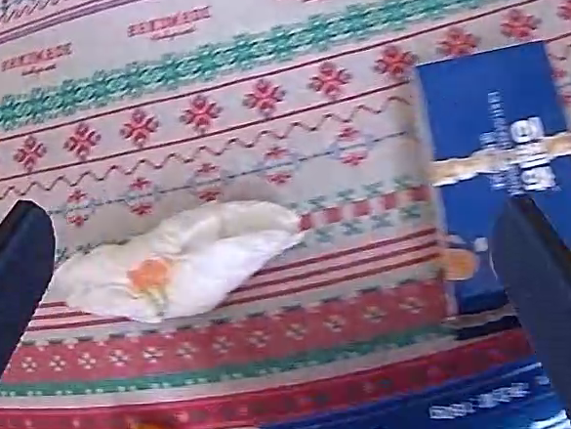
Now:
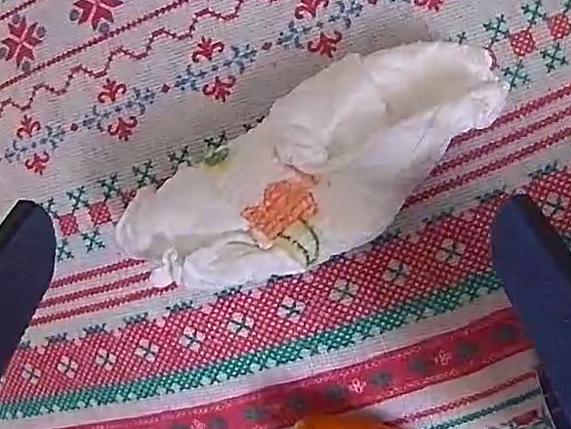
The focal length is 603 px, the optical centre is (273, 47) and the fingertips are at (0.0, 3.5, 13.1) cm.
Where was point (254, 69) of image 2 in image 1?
[163, 201]
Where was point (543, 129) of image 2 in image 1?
[336, 271]
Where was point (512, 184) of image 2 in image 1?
[309, 303]
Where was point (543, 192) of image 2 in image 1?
[329, 311]
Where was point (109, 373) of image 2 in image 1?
[28, 374]
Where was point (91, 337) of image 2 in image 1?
[24, 348]
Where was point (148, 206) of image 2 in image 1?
[78, 262]
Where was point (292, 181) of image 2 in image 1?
[157, 261]
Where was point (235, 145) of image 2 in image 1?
[136, 238]
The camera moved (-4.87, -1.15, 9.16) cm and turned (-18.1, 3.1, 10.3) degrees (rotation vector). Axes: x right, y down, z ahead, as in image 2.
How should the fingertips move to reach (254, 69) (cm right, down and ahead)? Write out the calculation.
In image 1: (163, 201)
Lens distortion: small
Without the rotation = (163, 201) rotated by (18.1, -3.1, -10.3) degrees = (145, 28)
Parallax in x = 145 − 254 = -109 px
Pixels from centre = 145 − 273 = -128 px
Depth = (focal length × move right − pixels from centre × move ahead) ÷ parallax = (603 × (-4.87) − (-128) × 9.16) ÷ (-109) = (-2936.61 − (-1172.48)) ÷ (-109) = -1764.13 ÷ (-109) = 16.2 cm
Right of the camera = (x − centre x) × depth ÷ focal length = (254 − 273) × 16.2 ÷ 603 = -0.5 cm
Down from the camera = (y − centre y) × depth ÷ focal length = (69 − 47) × 16.2 ÷ 603 = 0.6 cm
Offset = (right, down, depth) − fingertips = (-0.5, 0.6, 16.2) − (0.0, 3.5, 13.1) = (-0.5, -2.9, 3.1) cm
Between the fingers? no
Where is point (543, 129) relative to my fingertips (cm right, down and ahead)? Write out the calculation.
In image 1: (336, 271)
Lens distortion: significant, but it mostly cancels in the depth
Without the rotation = (336, 271) rotated by (18.1, -3.1, -10.3) degrees = (320, 61)
Parallax in x = 320 − 543 = -223 px
Pixels from centre = 320 − 273 = 47 px
Depth = (focal length × move right − pixels from centre × move ahead) ÷ parallax = (603 × (-4.87) − 47 × 9.16) ÷ (-223) = (-2936.61 − 430.52) ÷ (-223) = -3367.13 ÷ (-223) = 15.1 cm
Right of the camera ≈ 7.3 cm
Down from the camera ≈ 2.2 cm
Offset = (right, down, depth) − fingertips = (7.3, 2.2, 15.1) − (0.0, 3.5, 13.1) = (7.3, -1.3, 2.0) cm
Between the fingers? no
